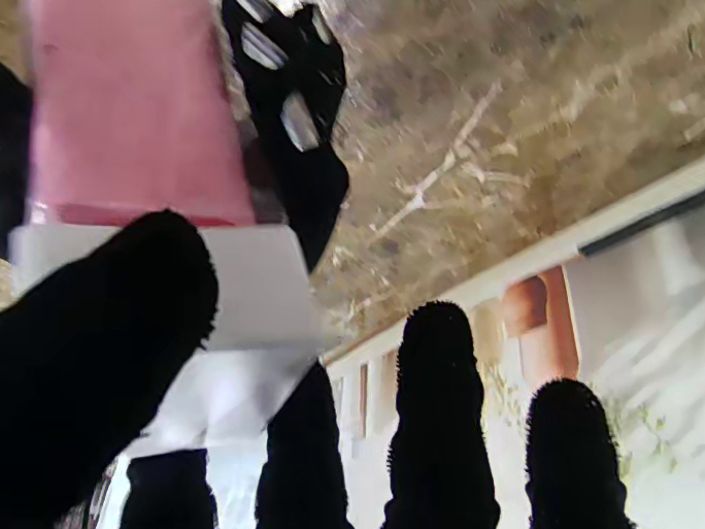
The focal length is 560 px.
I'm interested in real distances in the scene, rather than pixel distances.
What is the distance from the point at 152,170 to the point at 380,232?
1.583 feet

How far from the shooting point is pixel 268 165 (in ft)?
0.464

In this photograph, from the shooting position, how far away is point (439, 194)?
1.785 ft

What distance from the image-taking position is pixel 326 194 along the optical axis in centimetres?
14.7

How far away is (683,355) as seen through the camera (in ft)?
1.854

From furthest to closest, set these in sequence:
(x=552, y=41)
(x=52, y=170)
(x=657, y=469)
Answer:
1. (x=657, y=469)
2. (x=552, y=41)
3. (x=52, y=170)

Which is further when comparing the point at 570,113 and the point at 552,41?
the point at 570,113

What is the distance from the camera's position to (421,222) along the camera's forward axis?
1.919 ft

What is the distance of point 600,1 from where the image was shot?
36.4cm

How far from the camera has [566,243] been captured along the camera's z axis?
664 mm

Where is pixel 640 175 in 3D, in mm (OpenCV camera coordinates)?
(255, -77, 551)

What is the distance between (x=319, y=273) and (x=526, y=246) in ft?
0.769

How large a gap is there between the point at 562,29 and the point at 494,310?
44.3 cm

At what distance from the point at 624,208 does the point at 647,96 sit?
180mm

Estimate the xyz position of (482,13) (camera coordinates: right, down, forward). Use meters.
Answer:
(0.076, -0.148, 0.364)

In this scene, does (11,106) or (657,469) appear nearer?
(11,106)

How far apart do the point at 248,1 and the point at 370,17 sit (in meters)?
0.228

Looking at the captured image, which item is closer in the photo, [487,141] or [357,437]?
[487,141]

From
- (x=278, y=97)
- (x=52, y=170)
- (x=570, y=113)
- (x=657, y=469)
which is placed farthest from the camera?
(x=657, y=469)

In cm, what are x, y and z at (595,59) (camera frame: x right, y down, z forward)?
(15.8, -13.4, 40.9)

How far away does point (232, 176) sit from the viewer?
133mm

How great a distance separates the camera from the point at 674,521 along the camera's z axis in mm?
531

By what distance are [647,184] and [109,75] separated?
54.2 cm
